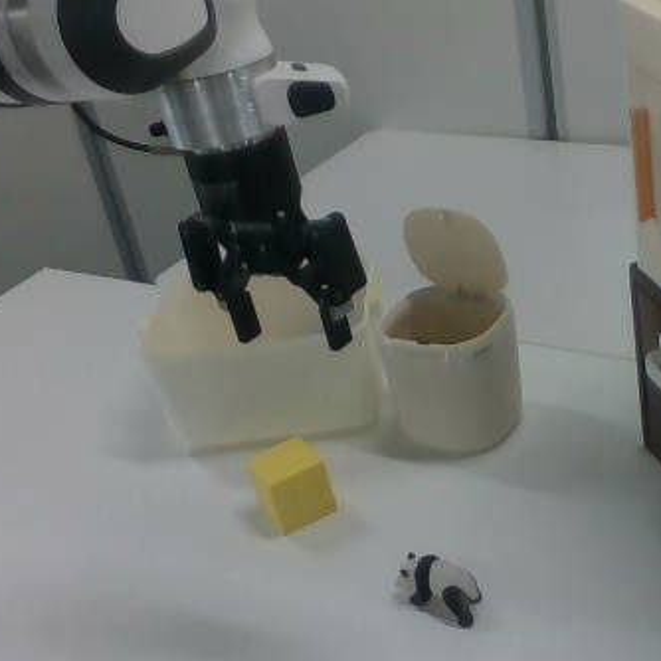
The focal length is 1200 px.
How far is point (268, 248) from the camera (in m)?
0.869
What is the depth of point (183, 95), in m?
0.801
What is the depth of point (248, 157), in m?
0.830
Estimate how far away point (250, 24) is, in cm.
80.7
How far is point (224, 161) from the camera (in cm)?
82.7
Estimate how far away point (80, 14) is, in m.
0.693
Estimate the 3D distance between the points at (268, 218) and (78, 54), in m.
0.194
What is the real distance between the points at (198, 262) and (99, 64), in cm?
23.3
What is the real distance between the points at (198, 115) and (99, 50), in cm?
10.8
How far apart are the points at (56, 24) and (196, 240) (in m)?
0.240
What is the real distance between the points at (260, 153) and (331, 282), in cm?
10.2
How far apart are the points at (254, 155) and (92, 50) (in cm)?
14.9
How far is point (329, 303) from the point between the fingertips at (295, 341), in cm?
7.0
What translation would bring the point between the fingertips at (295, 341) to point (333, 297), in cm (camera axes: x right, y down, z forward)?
3.7, -2.9, -5.4
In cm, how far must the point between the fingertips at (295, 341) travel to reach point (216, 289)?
7.2
